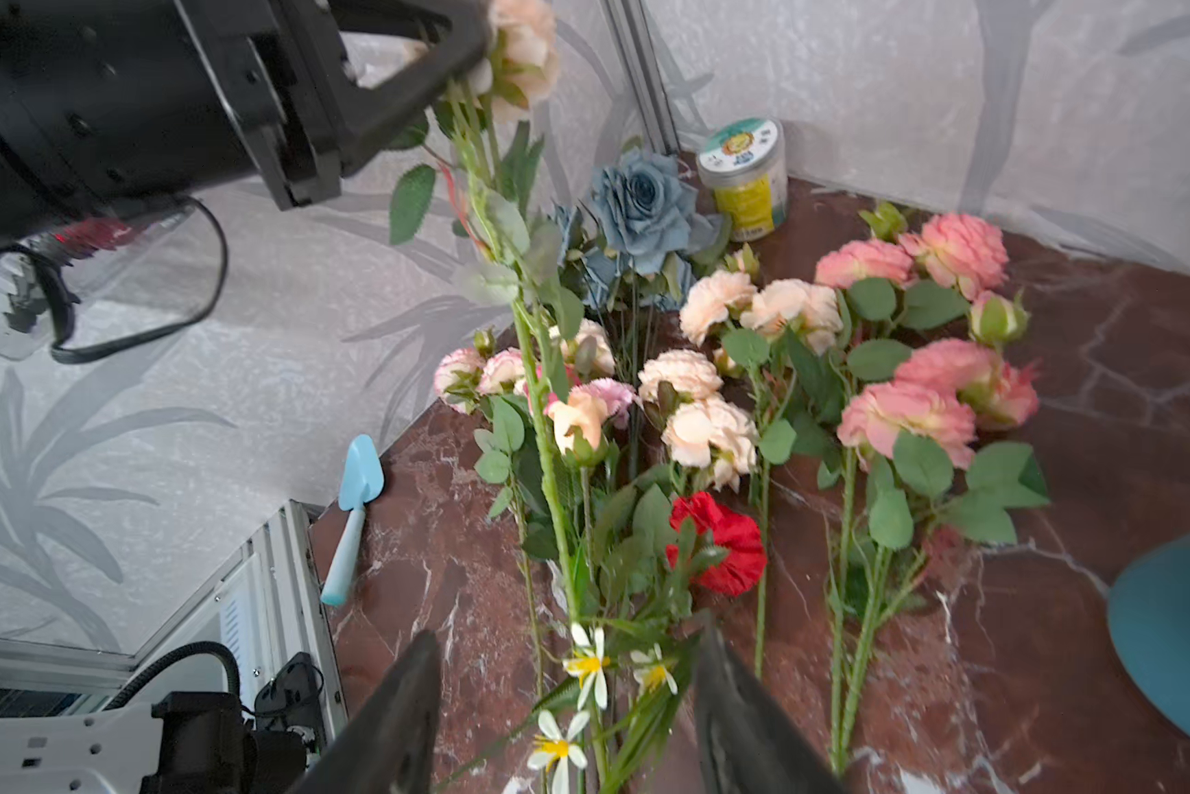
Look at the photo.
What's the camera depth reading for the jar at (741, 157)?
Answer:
about 460 millimetres
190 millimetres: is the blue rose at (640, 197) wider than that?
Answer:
no
